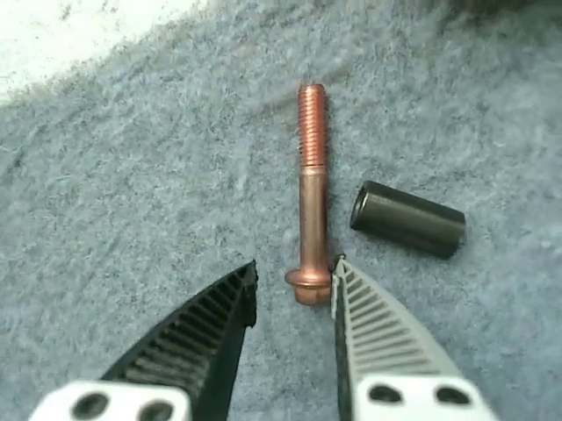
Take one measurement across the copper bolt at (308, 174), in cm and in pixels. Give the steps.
True span ~ 7.5 cm
Edge pixels: (308, 85), (308, 304)
Apparent span = 304 - 85 = 219 px
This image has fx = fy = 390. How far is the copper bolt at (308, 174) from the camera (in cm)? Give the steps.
Depth = focal length * true span / apparent span = 390 * 7.5 / 219 = 13.4 cm
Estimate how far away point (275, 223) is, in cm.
14.9
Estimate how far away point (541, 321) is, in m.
0.14
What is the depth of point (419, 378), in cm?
7.6
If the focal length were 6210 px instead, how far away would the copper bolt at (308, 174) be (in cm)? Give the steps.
Depth = focal length * true span / apparent span = 6210 * 7.5 / 219 = 212.7 cm
